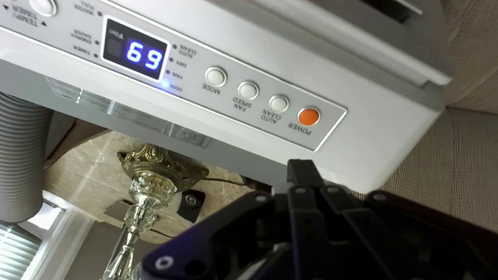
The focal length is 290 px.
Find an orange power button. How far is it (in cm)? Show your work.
Location: (308, 116)
Endpoints: (298, 117), (319, 117)
Apparent span = 319 - 298 = 21 px
Actual span ~ 1.7 cm
Distance = focal length * actual span / apparent span = 290 * 1.7 / 21 = 23.5 cm
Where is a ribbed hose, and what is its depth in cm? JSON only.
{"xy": [21, 155], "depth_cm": 69.8}
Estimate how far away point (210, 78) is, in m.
0.206
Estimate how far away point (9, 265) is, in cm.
96.4
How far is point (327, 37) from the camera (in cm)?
19.9
